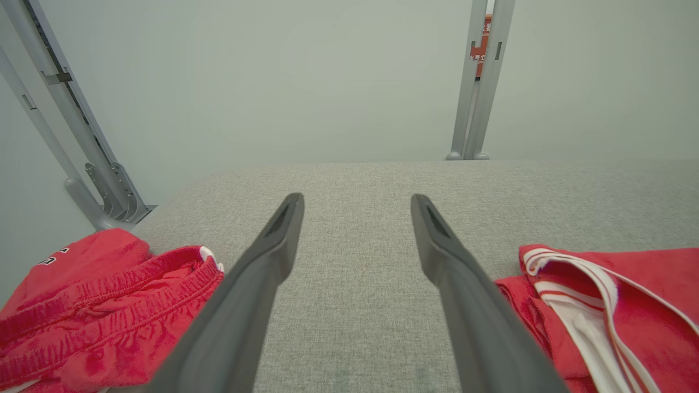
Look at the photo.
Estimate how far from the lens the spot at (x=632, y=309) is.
Roughly 5.9 in from the viewpoint.
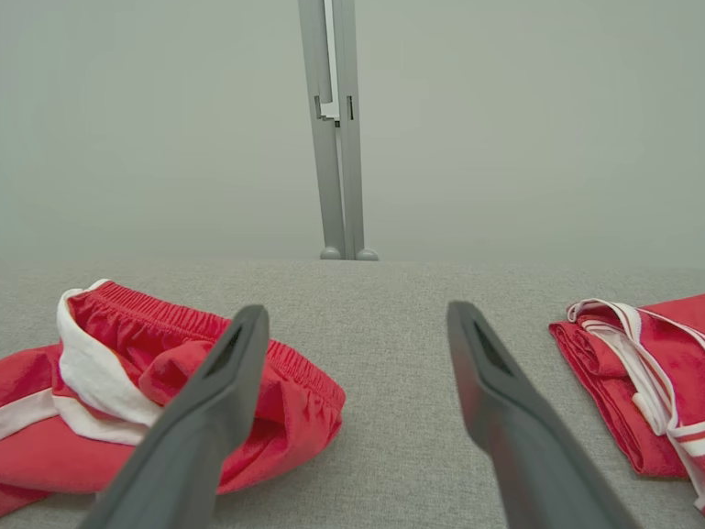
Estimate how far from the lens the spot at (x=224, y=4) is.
Roughly 26.7 in from the viewpoint.
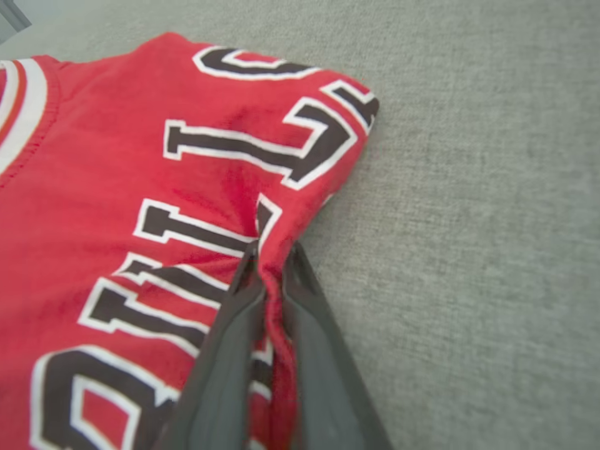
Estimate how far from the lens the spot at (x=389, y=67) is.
Roughly 5.0 in from the viewpoint.
